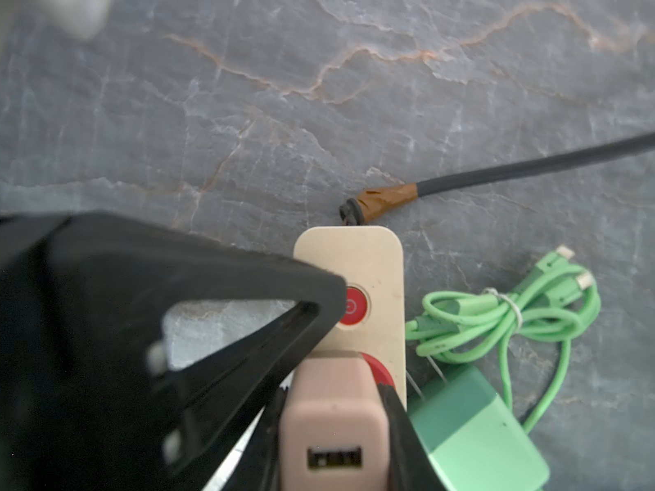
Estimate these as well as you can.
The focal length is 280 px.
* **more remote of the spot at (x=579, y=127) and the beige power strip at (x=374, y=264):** spot at (x=579, y=127)
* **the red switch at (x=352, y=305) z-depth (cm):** 11
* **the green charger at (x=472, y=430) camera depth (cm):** 11
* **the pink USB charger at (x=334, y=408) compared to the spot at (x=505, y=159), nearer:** pink USB charger at (x=334, y=408)
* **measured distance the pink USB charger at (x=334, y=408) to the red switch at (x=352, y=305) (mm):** 49
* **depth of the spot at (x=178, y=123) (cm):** 14
